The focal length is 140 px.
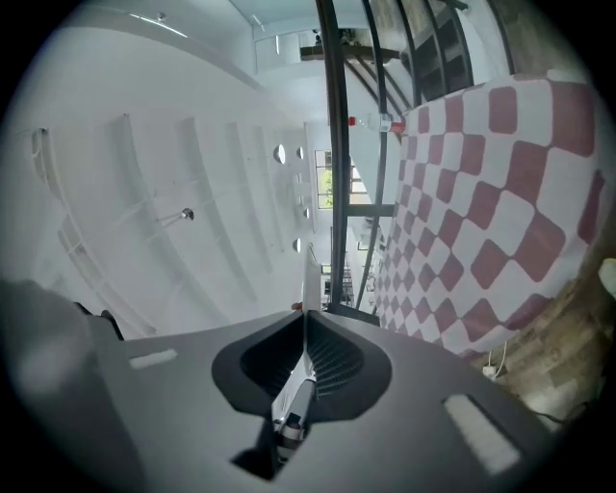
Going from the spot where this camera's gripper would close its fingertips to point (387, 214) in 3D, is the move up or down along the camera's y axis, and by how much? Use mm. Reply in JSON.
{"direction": "up", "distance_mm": 208}

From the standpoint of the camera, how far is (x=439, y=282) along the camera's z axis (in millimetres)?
333

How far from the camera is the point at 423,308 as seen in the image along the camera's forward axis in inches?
15.66

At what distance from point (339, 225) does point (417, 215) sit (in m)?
0.431

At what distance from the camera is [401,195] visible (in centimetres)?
56.6

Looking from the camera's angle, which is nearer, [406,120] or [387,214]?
[406,120]

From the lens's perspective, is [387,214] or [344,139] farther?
[387,214]

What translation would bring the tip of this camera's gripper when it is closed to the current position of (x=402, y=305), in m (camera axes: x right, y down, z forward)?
(0.408, 0.223, 0.437)

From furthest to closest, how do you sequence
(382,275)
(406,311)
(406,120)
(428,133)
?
(382,275) → (406,311) → (406,120) → (428,133)

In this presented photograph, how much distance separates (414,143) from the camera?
1.335 ft

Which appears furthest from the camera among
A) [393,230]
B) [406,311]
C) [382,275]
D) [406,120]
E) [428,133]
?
[382,275]

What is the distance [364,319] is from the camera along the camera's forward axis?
100.4 cm

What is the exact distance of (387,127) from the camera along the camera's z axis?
0.404m

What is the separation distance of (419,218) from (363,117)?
15.99 inches

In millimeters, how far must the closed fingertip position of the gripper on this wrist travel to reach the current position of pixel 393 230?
721

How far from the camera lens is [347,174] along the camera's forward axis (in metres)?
0.676

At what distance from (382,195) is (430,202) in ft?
1.232

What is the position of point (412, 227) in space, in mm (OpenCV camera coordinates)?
(393, -54, 495)

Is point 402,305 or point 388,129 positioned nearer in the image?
point 388,129

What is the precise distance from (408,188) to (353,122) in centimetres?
32.5

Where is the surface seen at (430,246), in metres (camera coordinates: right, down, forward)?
(0.379, 0.016, 0.385)

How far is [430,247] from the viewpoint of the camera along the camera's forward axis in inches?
15.14

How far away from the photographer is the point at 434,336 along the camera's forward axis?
1.021ft

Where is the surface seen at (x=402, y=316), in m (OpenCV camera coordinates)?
(0.399, 0.320, 0.529)

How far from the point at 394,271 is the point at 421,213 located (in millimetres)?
332

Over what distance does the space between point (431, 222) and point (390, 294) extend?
0.458 m
